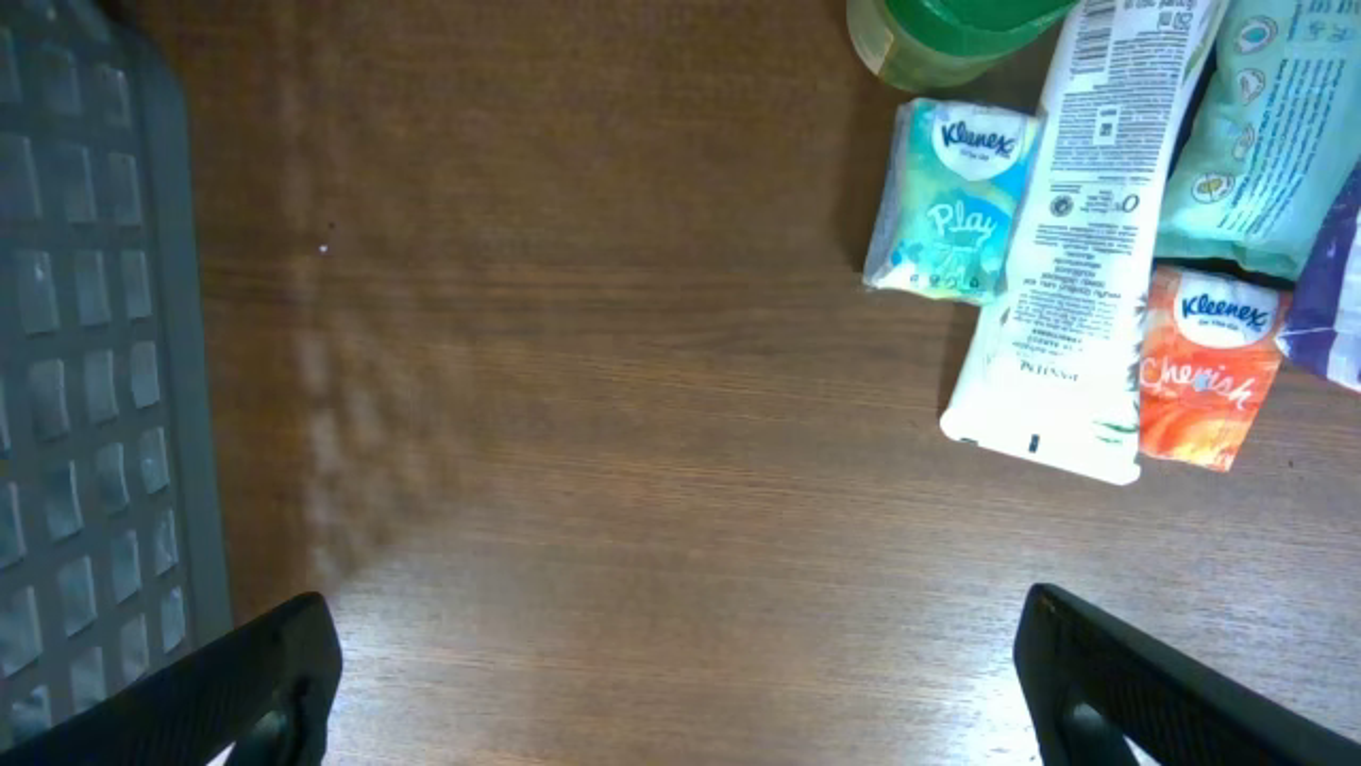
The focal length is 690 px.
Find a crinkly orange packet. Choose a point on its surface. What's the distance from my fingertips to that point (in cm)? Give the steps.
Where the fingertips would meet: pixel (676, 629), depth ≈ 9.5 cm
Crinkly orange packet: pixel (1213, 358), depth ≈ 25.9 cm
Forward = object depth − fingertip depth = 25.9 − 9.5 = 16.4 cm
Right of the fingertips ≈ 20.1 cm
Down from the fingertips ≈ -4.4 cm
Total distance = √(forward² + right² + down²) = √(16.4² + 20.1² + (-4.4)²) = 26.3 cm
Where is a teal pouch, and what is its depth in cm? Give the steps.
Pixel: (962, 141)
Edges: (931, 297), (971, 105)
Apparent size = √((971 − 931)² + (297 − 105)²) = 196 px
Actual size ≈ 7.3 cm
Depth = focal length × actual size / apparent size = 690 × 7.3 / 196 = 25.7 cm
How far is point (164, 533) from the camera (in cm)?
29.4
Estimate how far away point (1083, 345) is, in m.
0.261
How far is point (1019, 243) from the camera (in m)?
0.269
